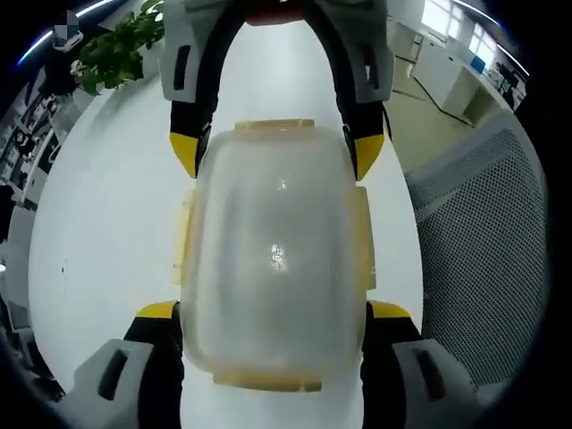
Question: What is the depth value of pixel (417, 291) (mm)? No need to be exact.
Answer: 149

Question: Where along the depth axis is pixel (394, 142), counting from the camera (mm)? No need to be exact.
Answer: 1270

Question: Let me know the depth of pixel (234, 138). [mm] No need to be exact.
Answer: 151

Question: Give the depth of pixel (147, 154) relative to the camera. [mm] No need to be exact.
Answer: 233

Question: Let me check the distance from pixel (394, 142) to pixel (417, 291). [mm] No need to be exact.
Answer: 1532

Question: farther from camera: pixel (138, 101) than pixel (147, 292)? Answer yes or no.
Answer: yes

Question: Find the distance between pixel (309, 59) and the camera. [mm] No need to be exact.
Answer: 308

